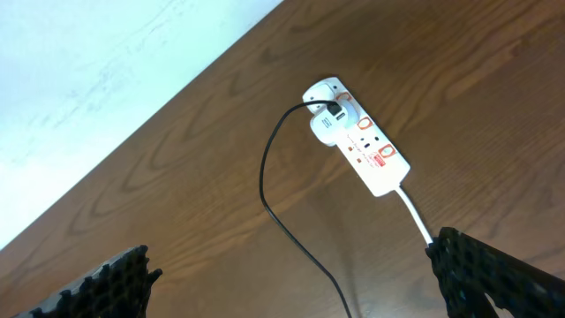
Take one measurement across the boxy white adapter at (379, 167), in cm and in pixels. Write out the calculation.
Physical size ≈ 25.1 cm
Edge pixels: (310, 87), (418, 213)
Size in pixels = √((418 - 310)² + (213 - 87)²) = 166 px
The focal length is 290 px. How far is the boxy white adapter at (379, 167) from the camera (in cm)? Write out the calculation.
Depth = focal length · physical size / size in pixels = 290 · 25.1 / 166 = 43.8 cm
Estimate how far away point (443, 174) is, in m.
0.402
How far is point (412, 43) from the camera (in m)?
0.451
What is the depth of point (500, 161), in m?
0.379
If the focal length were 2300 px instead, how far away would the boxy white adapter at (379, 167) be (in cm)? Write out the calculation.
Depth = focal length · physical size / size in pixels = 2300 · 25.1 / 166 = 347.8 cm
